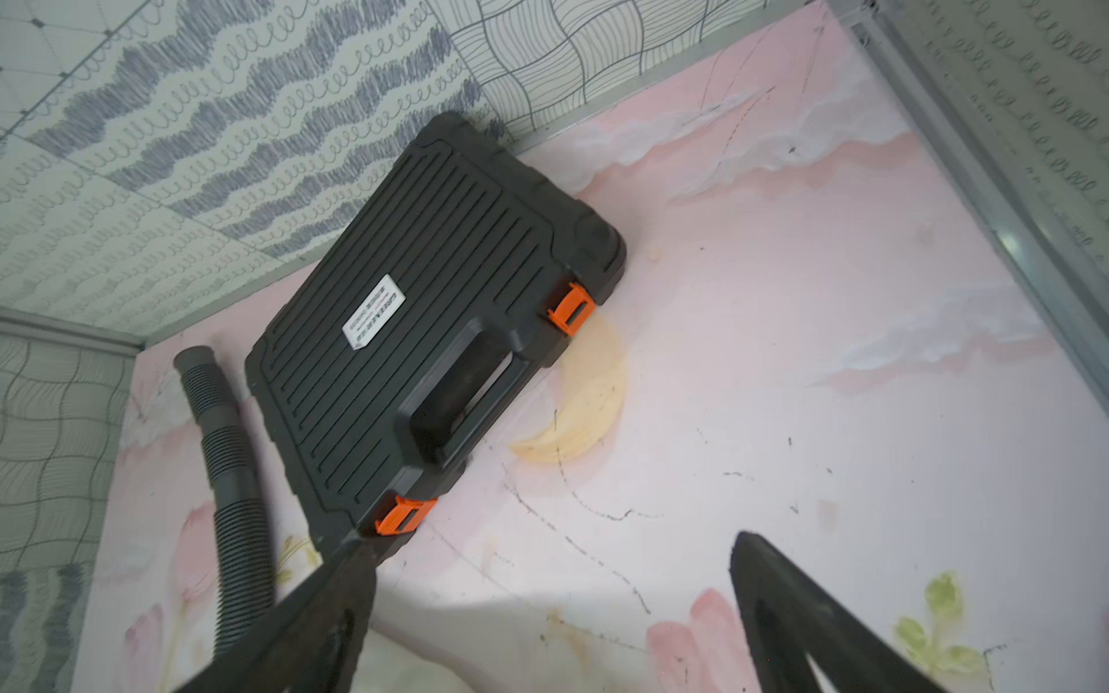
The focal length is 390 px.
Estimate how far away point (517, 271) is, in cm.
32.9
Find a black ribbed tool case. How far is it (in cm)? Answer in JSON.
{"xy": [448, 297], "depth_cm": 35.0}
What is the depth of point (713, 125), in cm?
38.2
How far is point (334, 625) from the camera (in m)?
0.080
